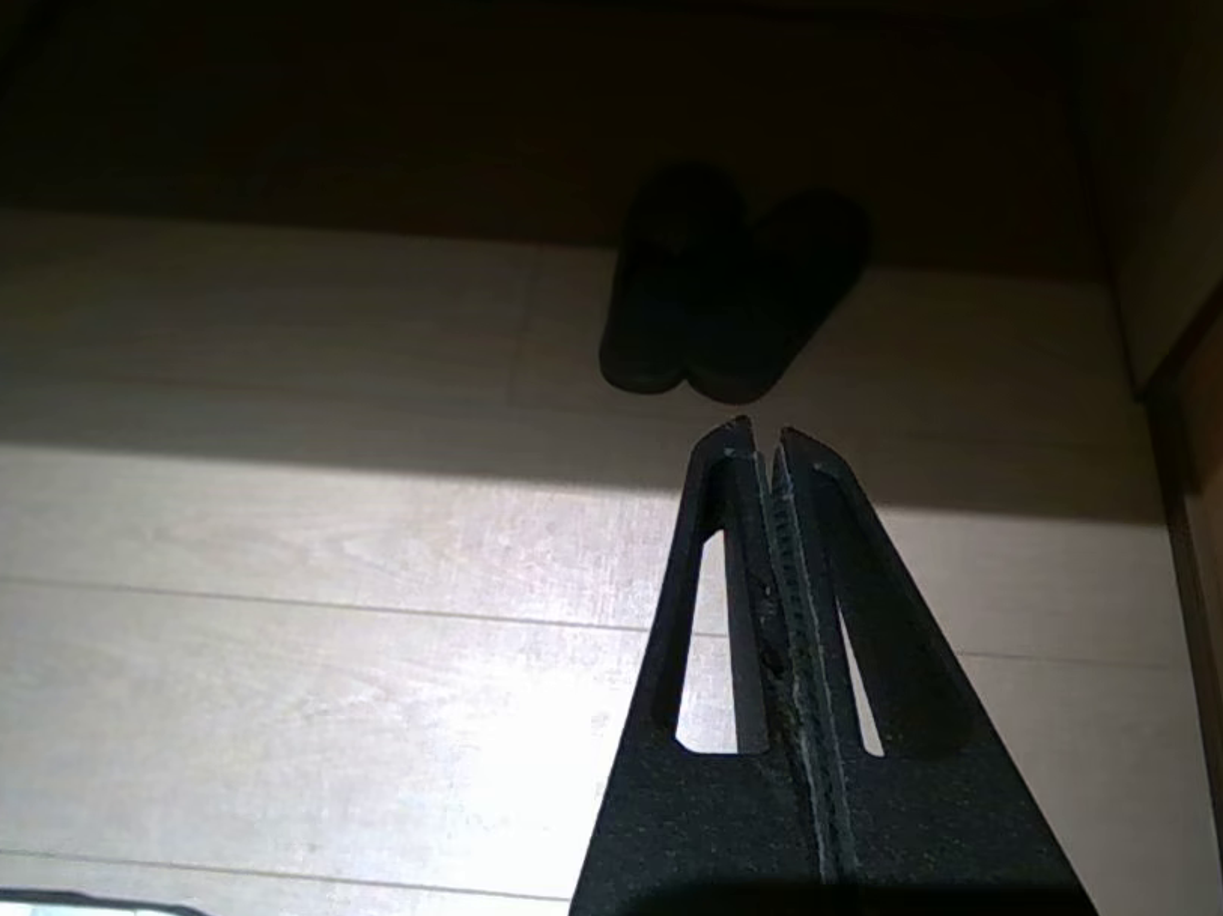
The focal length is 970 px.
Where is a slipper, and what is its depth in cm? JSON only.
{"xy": [683, 233], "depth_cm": 89.3}
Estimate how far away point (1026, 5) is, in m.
1.08
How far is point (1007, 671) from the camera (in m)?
0.73
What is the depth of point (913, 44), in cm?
108.0
